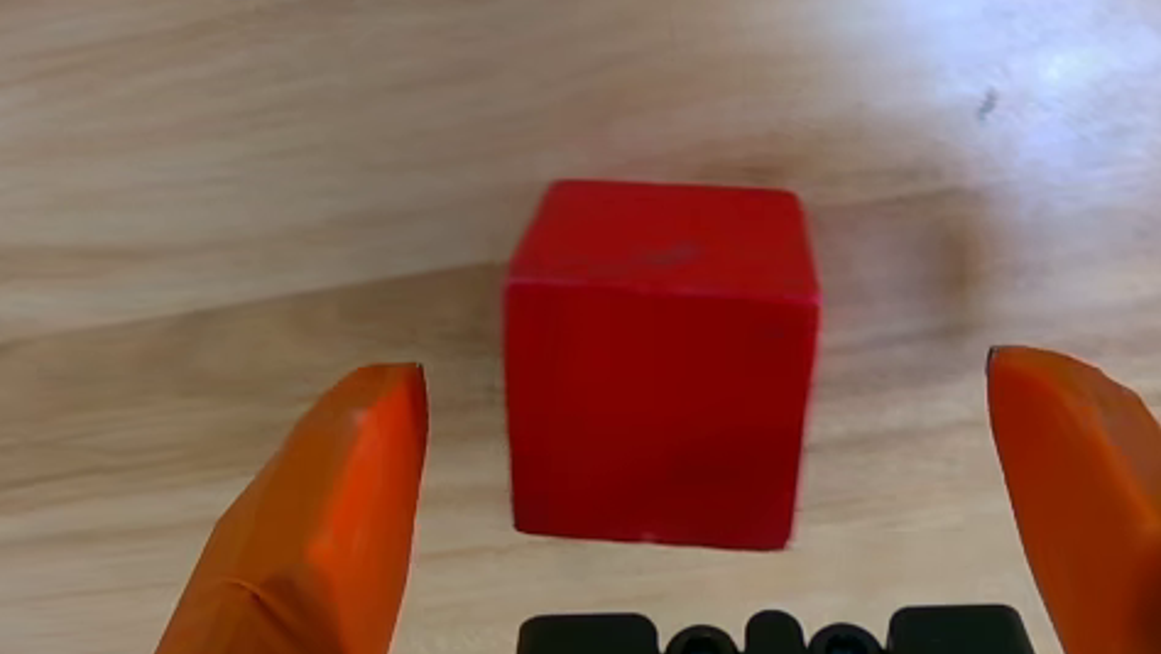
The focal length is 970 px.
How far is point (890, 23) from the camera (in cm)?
14.0
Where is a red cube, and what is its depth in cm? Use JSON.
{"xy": [662, 361], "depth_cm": 12.0}
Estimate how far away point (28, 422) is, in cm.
18.5
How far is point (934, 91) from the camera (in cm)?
14.4
